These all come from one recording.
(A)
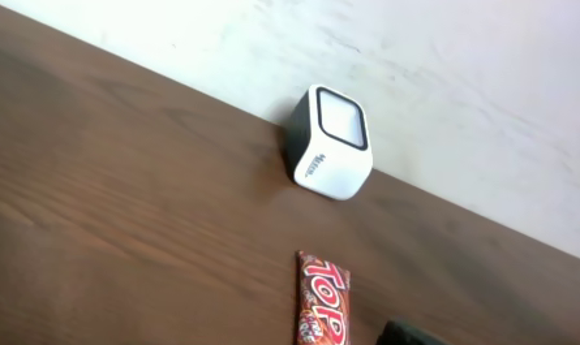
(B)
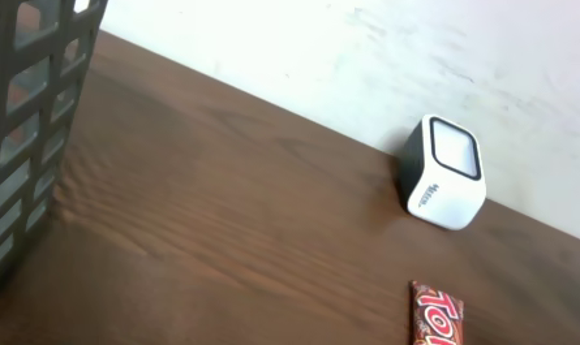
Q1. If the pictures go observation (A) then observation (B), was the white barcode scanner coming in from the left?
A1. yes

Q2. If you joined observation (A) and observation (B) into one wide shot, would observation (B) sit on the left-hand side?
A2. yes

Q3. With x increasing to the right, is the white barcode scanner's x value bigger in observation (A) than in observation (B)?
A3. no

